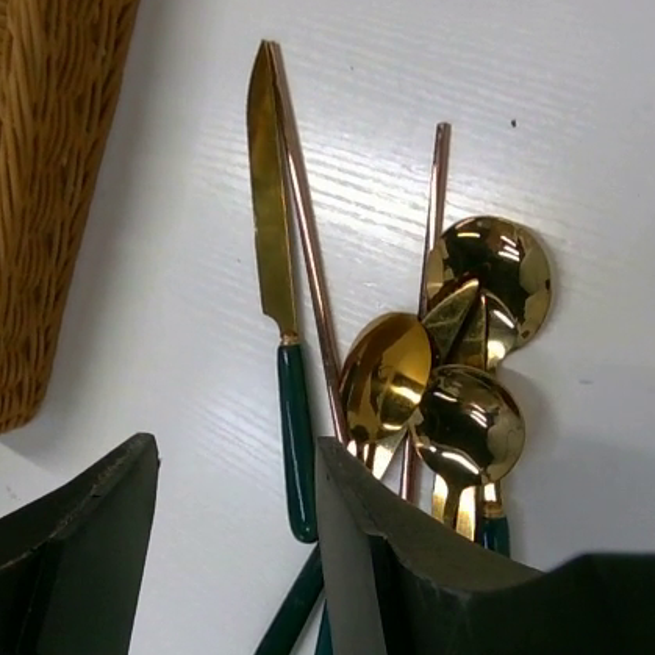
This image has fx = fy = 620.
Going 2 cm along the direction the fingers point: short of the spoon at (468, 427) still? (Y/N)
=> Y
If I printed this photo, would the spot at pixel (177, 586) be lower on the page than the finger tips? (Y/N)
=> Y
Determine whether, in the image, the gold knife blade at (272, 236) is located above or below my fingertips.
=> Above
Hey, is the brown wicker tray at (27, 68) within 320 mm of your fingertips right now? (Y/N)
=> Y
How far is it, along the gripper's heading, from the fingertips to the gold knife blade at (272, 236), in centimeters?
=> 11.4 cm
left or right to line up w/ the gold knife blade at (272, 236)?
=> Right
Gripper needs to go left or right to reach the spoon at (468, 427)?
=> Right
